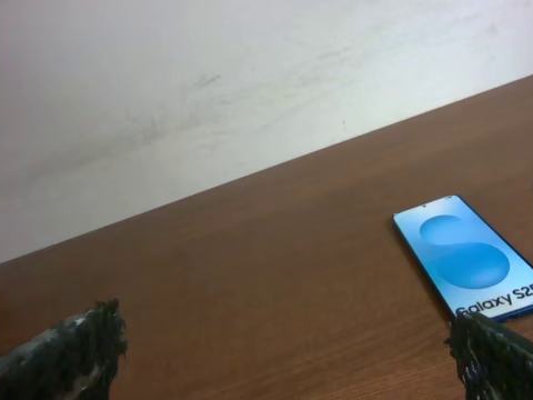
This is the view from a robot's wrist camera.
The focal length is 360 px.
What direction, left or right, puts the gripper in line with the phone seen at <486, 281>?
Right
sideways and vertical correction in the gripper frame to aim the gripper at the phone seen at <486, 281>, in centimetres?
Right 16 centimetres, down 11 centimetres
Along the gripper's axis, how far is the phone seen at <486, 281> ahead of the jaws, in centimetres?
16 centimetres
